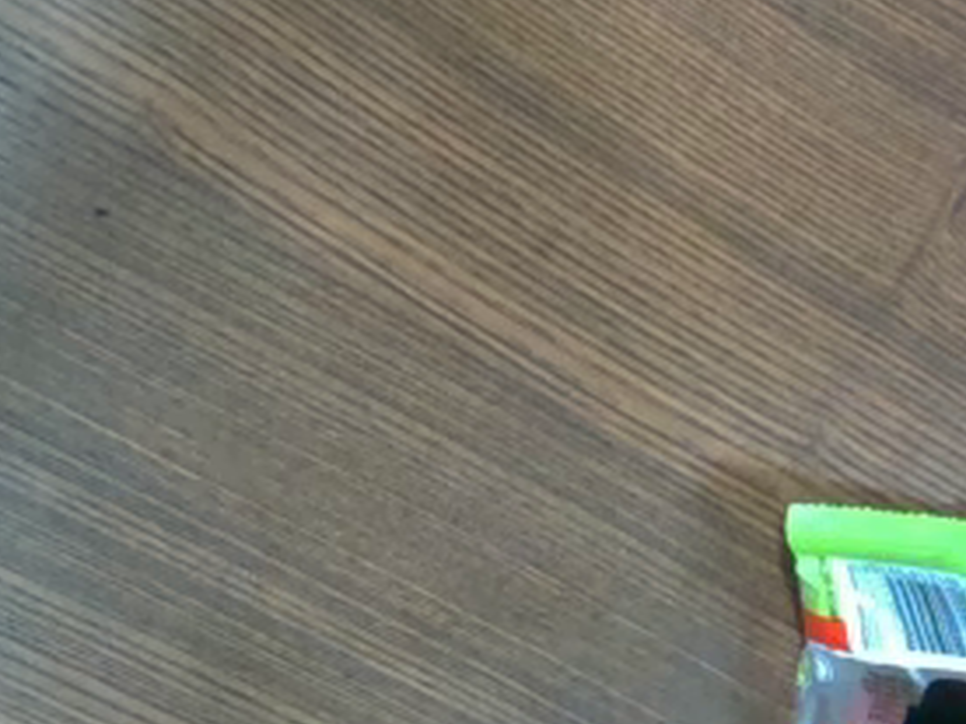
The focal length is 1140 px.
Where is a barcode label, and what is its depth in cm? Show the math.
Pixel: (915, 610)
Opposite edges: (918, 667), (928, 573)
Size in pixels = √((928 - 918)² + (667 - 573)²) = 95 px
Physical size ≈ 2.1 cm
Distance = focal length × physical size / size in pixels = 1140 × 2.1 / 95 = 25.2 cm
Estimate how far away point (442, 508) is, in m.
0.247
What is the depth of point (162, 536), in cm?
24.1
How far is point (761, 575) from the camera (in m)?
0.254
